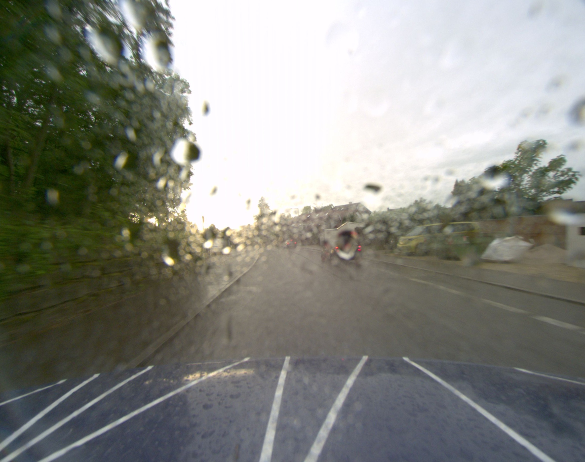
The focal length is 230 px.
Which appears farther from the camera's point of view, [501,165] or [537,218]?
[501,165]

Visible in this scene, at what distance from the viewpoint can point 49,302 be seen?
4.19 meters

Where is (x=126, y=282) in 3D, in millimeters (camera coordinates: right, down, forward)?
(-4681, 1464, 6274)

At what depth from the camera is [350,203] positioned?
80551mm

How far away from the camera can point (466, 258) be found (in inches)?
411

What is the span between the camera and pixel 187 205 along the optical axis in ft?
136

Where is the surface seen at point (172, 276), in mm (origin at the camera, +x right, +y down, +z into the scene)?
(-4832, 1843, 9018)

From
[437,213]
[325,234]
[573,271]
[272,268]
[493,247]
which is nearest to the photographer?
[573,271]

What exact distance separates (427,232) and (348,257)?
4360 millimetres

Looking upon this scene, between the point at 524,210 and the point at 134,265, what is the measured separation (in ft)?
90.2

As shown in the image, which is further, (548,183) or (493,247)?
(548,183)

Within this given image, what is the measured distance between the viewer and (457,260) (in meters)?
10.8

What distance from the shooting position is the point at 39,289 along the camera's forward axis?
410cm

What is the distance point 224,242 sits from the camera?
28.3 m

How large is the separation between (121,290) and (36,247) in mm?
2362

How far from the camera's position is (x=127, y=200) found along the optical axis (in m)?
14.8

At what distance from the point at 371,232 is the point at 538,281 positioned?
64.8 feet

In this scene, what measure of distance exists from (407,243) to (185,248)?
12342 millimetres

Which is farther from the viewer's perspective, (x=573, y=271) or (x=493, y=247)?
(x=493, y=247)

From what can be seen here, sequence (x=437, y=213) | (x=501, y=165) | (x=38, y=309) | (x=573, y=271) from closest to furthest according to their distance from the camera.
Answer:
(x=38, y=309) → (x=573, y=271) → (x=437, y=213) → (x=501, y=165)

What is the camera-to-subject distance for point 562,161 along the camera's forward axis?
2037cm

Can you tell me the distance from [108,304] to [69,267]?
1.31 meters

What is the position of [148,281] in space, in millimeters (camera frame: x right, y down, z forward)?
(-4734, 1670, 7347)
